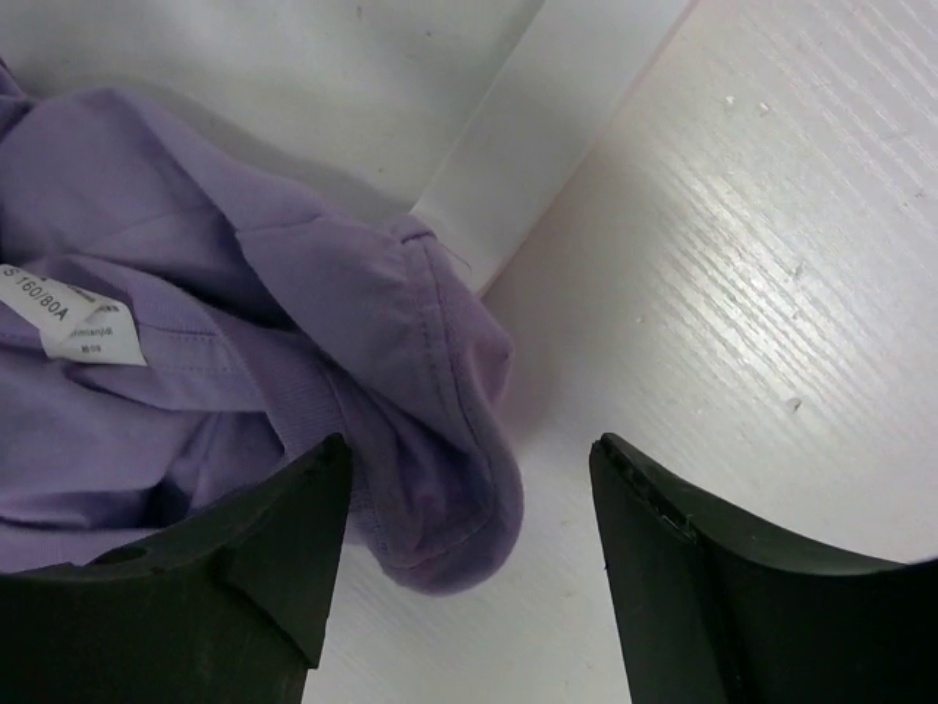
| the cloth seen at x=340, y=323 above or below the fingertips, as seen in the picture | above |
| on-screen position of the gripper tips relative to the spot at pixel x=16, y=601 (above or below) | above |
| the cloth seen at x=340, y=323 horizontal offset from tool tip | left 32 millimetres |
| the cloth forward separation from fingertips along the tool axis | 22 millimetres |
